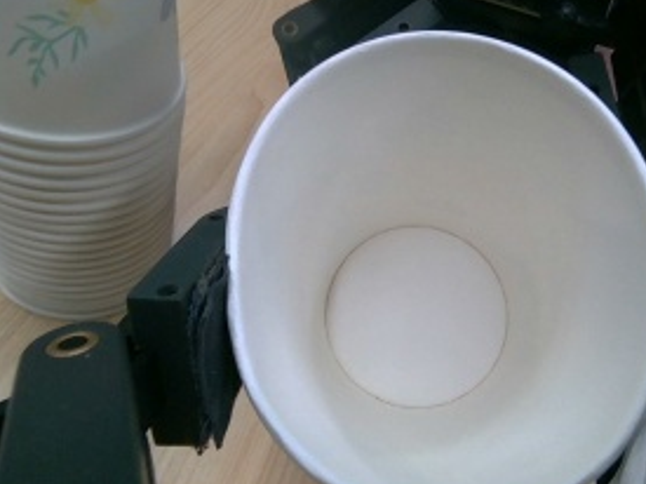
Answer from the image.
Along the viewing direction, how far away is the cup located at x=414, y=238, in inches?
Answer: 5.2 inches, roughly.
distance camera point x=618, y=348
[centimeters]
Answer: Somewhere near 8.1 centimeters.
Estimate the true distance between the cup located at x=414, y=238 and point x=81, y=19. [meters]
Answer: 0.100 meters
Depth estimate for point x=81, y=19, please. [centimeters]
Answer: Around 13.1 centimeters.
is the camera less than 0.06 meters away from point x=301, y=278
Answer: No.
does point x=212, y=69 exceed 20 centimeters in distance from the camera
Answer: Yes.
